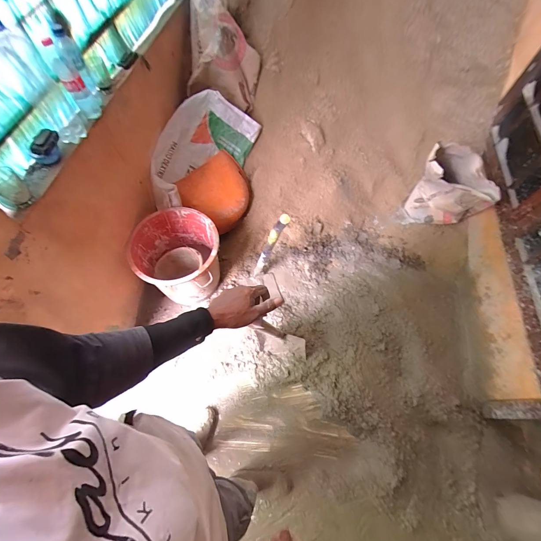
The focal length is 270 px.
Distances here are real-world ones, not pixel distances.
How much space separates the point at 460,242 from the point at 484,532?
1.30 metres

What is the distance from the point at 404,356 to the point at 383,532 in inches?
28.31

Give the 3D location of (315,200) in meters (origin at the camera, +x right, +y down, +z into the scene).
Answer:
(0.256, -0.406, 1.587)

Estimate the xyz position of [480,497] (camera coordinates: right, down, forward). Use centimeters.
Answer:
(87.2, 94.4, 116.1)

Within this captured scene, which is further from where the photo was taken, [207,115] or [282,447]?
[207,115]

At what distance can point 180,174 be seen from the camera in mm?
1428

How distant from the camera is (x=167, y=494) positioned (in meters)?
0.31

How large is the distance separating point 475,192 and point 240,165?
114.6cm

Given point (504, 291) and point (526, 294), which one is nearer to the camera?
point (526, 294)

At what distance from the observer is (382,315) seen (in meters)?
1.45

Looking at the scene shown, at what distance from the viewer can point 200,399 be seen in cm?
128.5

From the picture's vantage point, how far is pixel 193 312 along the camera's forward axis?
1.686 feet

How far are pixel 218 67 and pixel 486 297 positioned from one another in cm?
172.7

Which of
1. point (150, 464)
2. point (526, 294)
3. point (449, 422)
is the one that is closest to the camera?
point (150, 464)

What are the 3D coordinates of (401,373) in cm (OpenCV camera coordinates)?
(63.7, 50.5, 135.3)

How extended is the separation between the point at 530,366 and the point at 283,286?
1.08m

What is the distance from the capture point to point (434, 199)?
1456 mm

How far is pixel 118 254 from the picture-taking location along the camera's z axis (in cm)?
117.7

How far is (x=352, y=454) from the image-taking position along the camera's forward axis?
1215mm

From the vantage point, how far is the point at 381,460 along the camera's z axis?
117.6cm

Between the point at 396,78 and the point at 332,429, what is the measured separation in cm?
175.5

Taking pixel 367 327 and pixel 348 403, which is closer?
pixel 348 403

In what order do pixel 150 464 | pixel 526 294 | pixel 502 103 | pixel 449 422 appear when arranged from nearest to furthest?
pixel 150 464 → pixel 526 294 → pixel 449 422 → pixel 502 103
